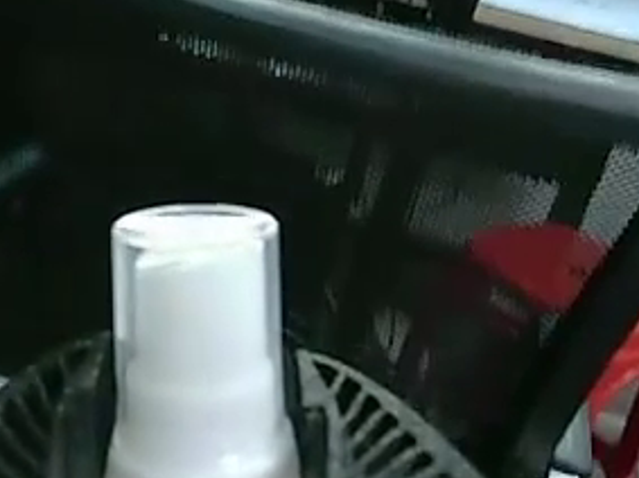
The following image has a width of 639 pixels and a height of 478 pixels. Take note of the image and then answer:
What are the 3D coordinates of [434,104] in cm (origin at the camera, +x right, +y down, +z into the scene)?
(4.8, -5.6, 43.1)

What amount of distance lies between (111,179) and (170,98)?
75mm

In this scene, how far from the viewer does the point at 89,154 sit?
51.7 cm

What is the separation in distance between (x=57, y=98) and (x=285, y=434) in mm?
396

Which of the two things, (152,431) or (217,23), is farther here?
(217,23)

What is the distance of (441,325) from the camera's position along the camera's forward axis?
1.789 feet

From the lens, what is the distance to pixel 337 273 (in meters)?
0.528

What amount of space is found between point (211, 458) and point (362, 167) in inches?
13.90

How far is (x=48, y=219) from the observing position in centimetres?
56.4

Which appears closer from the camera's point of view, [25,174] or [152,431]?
[152,431]

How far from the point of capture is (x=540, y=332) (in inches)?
21.19

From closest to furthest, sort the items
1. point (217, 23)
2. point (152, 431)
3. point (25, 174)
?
point (152, 431) < point (217, 23) < point (25, 174)

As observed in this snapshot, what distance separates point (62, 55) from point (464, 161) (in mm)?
194

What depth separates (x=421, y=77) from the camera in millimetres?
416

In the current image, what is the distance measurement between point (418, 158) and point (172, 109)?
0.384 ft

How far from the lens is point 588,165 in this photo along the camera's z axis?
1.499ft

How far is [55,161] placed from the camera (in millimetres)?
529

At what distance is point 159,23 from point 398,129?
0.376ft

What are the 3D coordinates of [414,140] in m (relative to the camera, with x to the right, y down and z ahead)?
(0.042, -0.044, 0.458)

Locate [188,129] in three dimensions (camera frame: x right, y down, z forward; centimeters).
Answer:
(-6.3, -5.2, 48.2)

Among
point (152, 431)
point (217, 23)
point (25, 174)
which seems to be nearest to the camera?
point (152, 431)

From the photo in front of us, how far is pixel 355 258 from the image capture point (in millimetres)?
518
